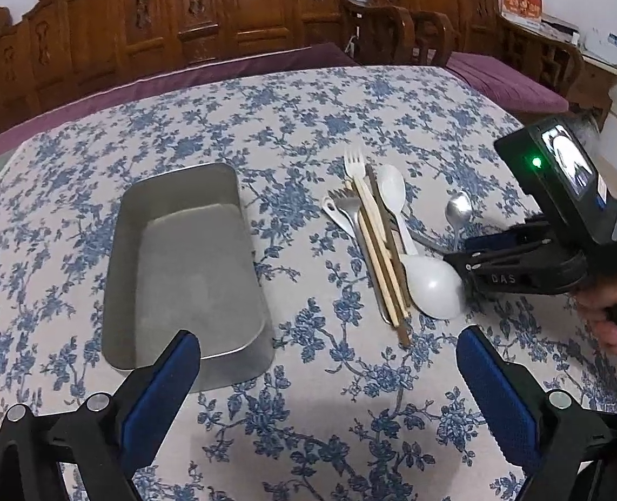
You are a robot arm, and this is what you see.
Question: Which is at a greater distance from the camera, the spot at pixel (588, 179) or the spot at pixel (201, 433)?
Answer: the spot at pixel (201, 433)

Question: If I'm looking through this camera, how far away is the spot at pixel (573, 166), in mm? A rough figure will do.
Answer: 157 millimetres

Question: What is the depth value of the spot at pixel (557, 111), in mm? A rough figure will do.
Answer: 886 millimetres

Question: If I'm looking through this camera, how far away is the spot at pixel (556, 287), in mm? A rough figure will do.
Answer: 160 millimetres

